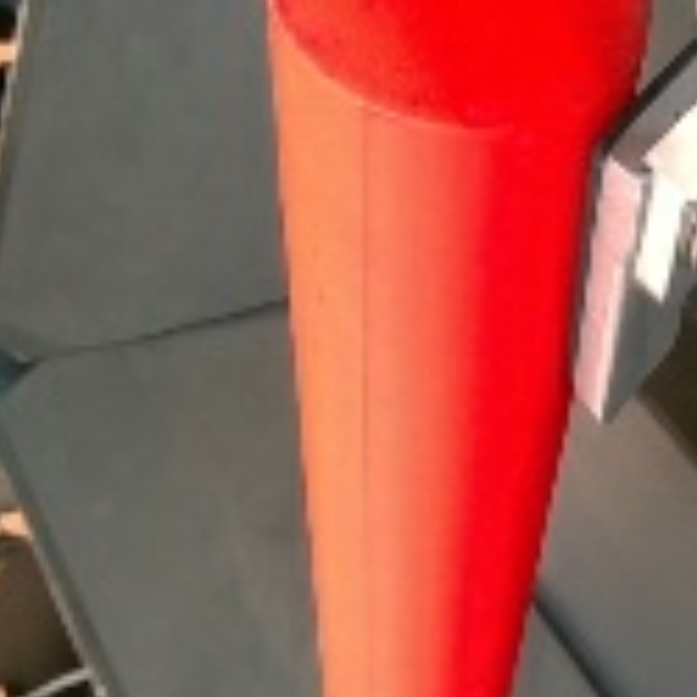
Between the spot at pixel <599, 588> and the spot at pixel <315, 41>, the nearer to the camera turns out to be the spot at pixel <315, 41>.
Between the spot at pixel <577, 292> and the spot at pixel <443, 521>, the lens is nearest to the spot at pixel <577, 292>.
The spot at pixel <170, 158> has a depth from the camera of 54 centimeters.
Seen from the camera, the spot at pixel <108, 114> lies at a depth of 53 centimeters.
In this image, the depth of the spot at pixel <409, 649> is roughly 18 centimeters.
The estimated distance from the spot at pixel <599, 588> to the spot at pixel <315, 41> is 38 centimeters.
